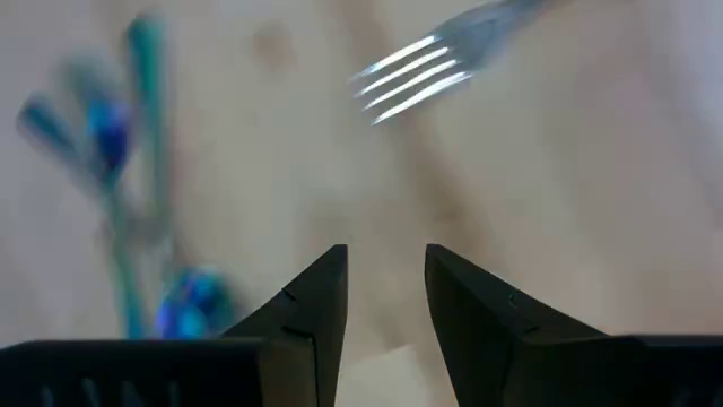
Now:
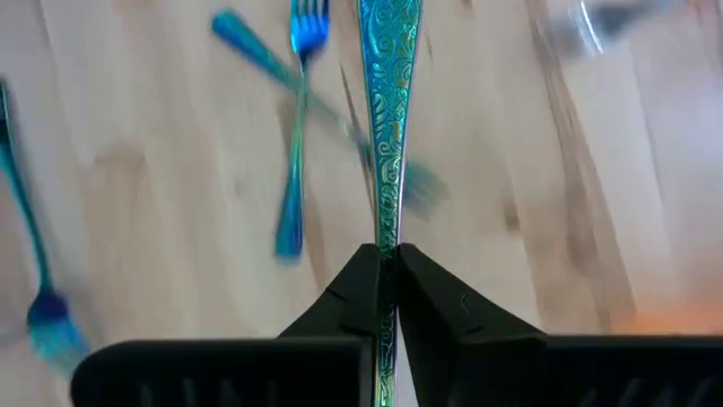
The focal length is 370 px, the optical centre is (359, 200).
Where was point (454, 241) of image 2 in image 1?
hidden
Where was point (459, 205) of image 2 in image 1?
hidden
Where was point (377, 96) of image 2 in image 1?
moved
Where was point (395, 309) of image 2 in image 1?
on the gripper
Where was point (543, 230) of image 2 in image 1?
hidden
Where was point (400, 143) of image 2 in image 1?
moved
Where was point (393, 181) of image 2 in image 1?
moved
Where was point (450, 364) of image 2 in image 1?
on the gripper
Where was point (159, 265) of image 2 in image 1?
out of view
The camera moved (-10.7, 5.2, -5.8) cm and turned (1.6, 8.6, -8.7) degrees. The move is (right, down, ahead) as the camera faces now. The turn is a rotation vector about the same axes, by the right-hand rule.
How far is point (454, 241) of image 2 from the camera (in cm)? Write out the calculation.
Match in image 1: hidden, so can't triangulate
Depth ≈ 22.7 cm
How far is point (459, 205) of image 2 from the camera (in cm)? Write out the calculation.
Match in image 1: hidden, so can't triangulate
Depth ≈ 22.7 cm
